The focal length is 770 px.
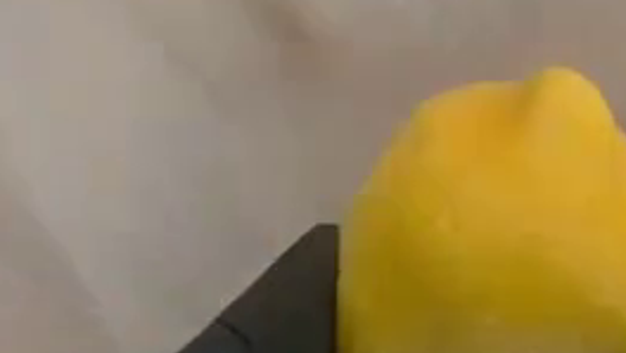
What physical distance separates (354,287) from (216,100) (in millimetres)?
81

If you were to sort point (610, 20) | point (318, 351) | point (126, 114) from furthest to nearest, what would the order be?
point (126, 114) > point (610, 20) > point (318, 351)

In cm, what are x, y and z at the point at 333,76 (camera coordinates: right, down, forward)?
(0.4, -1.9, 14.8)

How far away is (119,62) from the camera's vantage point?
0.163 m

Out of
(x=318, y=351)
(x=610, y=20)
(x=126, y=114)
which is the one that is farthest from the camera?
(x=126, y=114)

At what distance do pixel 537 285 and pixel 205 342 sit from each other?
32mm

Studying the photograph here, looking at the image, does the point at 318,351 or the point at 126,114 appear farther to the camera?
the point at 126,114

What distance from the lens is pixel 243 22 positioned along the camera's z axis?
0.497 feet

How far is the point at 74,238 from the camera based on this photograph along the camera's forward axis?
0.177m

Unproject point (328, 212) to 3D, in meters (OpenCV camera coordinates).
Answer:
(0.004, 0.007, 0.155)

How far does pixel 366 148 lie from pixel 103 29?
0.195 ft

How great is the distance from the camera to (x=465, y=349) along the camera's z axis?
75mm

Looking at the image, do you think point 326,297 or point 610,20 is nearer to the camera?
point 326,297

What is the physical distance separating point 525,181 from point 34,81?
124mm

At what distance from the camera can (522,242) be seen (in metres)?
0.074

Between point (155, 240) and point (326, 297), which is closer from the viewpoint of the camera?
point (326, 297)

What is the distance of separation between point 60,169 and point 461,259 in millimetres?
120

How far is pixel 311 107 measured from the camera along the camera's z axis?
151 millimetres

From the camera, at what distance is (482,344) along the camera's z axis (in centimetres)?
7.5

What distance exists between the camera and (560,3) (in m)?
0.130

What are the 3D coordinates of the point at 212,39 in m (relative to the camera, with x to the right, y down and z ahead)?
(-0.019, -0.027, 0.155)

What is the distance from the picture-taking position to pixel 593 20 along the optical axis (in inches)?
5.06

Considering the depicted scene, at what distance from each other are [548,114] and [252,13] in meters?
0.082
